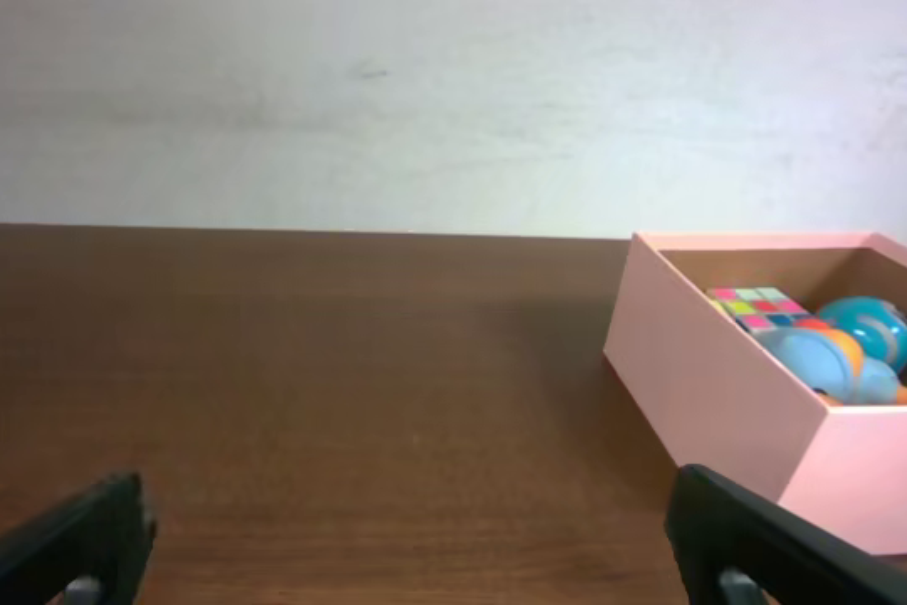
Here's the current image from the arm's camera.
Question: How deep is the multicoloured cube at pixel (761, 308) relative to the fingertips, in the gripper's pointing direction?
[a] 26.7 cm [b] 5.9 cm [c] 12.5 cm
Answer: a

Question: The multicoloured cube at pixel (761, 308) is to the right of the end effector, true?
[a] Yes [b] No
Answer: a

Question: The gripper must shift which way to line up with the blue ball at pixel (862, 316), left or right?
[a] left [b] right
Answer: b

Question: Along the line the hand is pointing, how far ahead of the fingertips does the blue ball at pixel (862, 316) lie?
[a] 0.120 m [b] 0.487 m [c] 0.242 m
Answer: c

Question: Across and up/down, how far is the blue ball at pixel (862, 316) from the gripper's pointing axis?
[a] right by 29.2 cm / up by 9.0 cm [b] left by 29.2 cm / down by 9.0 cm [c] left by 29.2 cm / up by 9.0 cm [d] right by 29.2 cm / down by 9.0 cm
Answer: d

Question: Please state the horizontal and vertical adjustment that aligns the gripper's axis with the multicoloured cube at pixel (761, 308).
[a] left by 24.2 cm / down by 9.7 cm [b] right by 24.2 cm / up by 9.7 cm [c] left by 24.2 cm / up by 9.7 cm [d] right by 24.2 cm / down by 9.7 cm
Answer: d

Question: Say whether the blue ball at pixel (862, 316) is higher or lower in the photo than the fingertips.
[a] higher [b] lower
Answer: a

